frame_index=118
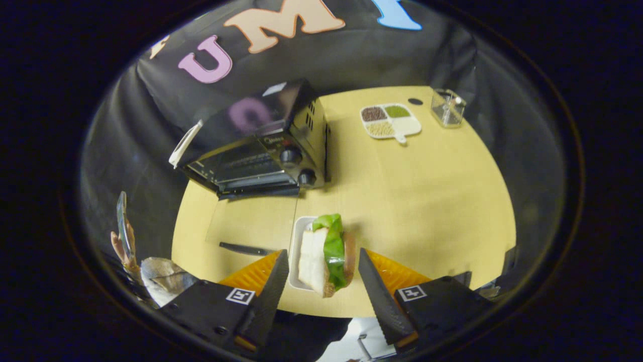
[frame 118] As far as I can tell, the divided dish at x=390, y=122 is 40.5 cm from the camera.
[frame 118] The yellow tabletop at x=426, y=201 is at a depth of 28.2 cm.
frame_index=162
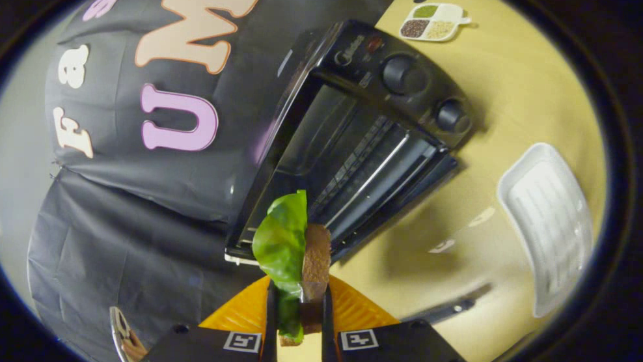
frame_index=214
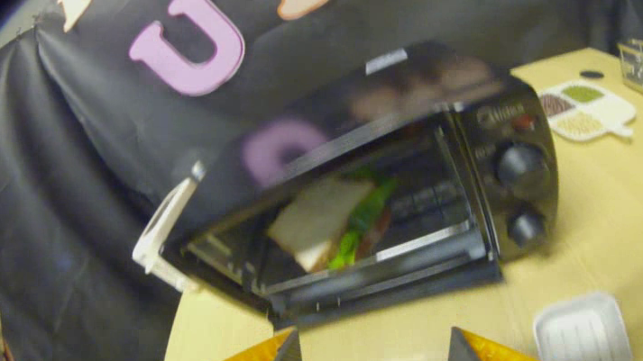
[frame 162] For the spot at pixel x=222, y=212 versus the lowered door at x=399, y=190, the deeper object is the spot at pixel x=222, y=212.
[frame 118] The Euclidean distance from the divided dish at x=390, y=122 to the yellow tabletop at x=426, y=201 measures 27.4 cm.
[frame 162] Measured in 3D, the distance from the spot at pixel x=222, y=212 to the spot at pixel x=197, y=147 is 37.1 cm.
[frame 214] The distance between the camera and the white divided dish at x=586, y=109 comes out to 30.4 cm.
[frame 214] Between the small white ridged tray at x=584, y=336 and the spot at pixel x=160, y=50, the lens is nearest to the small white ridged tray at x=584, y=336.
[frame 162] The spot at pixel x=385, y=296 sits 22.9 cm from the camera.
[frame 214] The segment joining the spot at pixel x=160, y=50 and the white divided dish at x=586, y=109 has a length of 89.0 cm.
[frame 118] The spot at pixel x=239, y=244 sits 34.2 cm from the camera.
